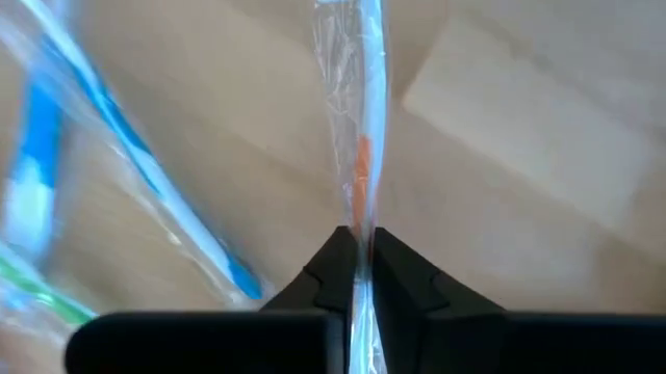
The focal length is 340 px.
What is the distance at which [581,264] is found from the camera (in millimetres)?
154

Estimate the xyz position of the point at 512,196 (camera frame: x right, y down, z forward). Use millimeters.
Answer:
(80, 5, 150)

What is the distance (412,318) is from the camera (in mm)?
66

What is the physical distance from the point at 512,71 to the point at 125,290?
0.197m

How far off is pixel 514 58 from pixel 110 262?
198 millimetres

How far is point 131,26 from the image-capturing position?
138 millimetres

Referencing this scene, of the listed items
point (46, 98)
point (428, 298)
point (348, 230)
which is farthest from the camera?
point (46, 98)

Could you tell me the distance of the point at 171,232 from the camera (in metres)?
0.148

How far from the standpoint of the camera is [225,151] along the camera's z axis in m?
0.146

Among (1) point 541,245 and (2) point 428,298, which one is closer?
(2) point 428,298

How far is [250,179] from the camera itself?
14.8 centimetres

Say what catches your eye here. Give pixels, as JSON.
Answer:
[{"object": "orange toothbrush", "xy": [360, 178]}]

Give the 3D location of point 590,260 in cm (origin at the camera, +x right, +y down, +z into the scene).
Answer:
(11.9, 3.5, 15.4)

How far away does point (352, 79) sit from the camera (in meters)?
0.142

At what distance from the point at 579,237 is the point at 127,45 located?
214 millimetres

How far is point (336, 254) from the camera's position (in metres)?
0.084

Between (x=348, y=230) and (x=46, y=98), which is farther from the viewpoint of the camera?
(x=46, y=98)

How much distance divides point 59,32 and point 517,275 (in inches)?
8.77
